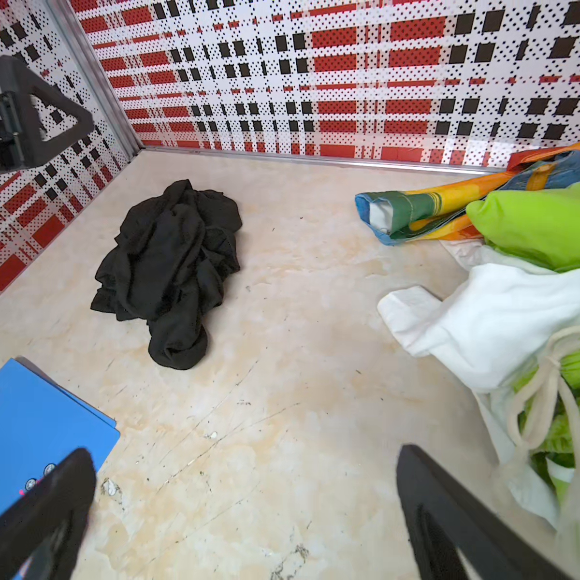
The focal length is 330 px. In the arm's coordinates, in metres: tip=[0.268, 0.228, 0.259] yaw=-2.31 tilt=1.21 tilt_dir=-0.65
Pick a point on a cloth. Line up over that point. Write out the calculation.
Cloth: pixel (170, 267)
Spot straight below the gripper: (313, 551)
Error right in the picture: about -0.138 m
Error up in the picture: about 0.272 m
Picture right, in the arm's axes = (cos(yaw), sin(yaw)) = (cos(-2.31), sin(-2.31)) = (-0.674, -0.739)
Picture up, in the arm's axes = (-sin(yaw), cos(yaw)) = (0.739, -0.674)
Move = error right * picture right + error up * picture up = -0.138 * (-0.674, -0.739) + 0.272 * (0.739, -0.674) = (0.294, -0.081) m
Target = tip + move = (0.268, 0.228) + (0.294, -0.081) = (0.562, 0.147) m
Length of the move = sqrt(0.294^2 + (-0.081)^2) = 0.305 m
Already lined up (within 0.02 m)? 0.305 >= 0.02, so no
